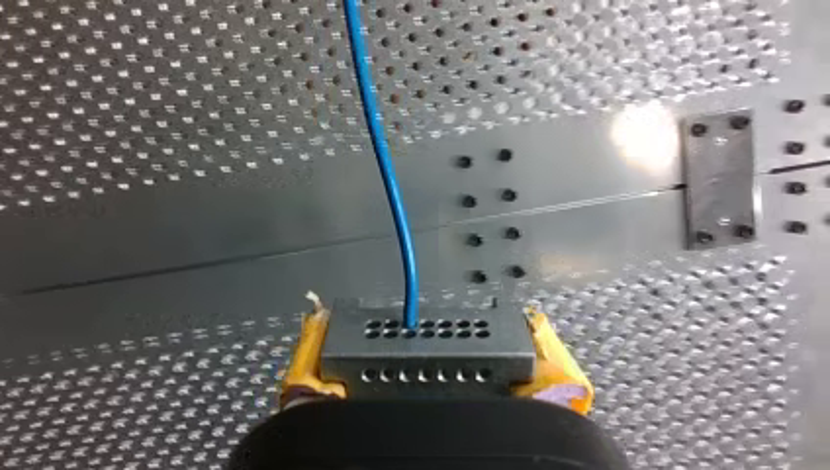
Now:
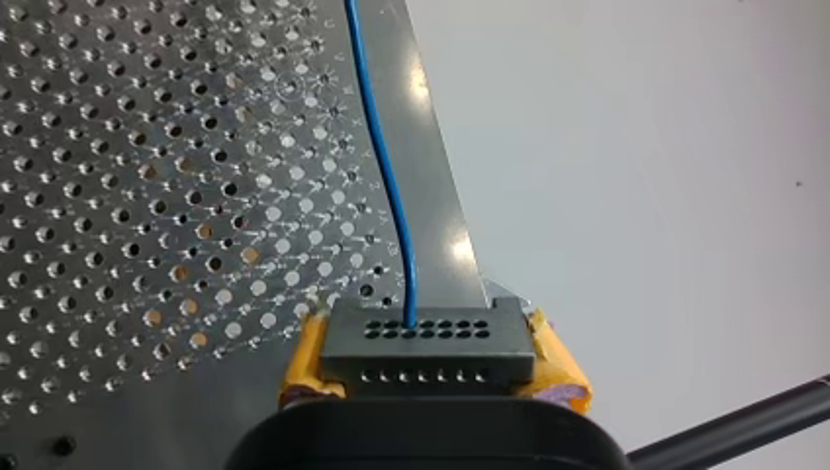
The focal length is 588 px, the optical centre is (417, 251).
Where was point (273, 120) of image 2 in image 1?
out of view
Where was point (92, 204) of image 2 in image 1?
out of view
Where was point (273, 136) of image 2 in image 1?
out of view
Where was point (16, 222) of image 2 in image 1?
out of view
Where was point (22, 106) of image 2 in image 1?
out of view
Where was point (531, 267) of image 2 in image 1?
out of view
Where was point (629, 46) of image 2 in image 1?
out of view
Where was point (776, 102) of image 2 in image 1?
out of view
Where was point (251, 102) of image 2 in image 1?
out of view
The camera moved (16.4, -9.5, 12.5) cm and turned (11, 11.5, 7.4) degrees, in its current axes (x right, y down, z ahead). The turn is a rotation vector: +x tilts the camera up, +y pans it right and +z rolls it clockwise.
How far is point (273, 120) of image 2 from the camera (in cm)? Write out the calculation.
Match in image 1: out of view, so can't triangulate
Estimated depth ~ 34.7 cm
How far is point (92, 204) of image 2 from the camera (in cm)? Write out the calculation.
Match in image 1: out of view, so can't triangulate
Estimated depth ~ 33.0 cm
